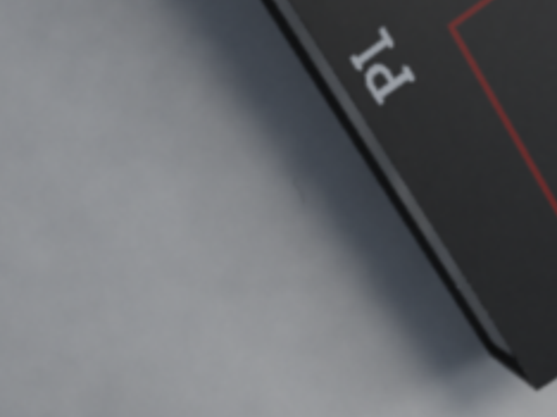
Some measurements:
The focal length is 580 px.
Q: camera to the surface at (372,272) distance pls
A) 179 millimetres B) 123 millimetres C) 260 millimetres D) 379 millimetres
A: B
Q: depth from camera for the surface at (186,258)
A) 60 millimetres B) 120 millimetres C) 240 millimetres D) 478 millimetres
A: B
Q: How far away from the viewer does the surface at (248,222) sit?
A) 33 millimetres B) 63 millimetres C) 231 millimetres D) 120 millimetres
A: D
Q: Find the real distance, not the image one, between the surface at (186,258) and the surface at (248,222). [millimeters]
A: 15 millimetres
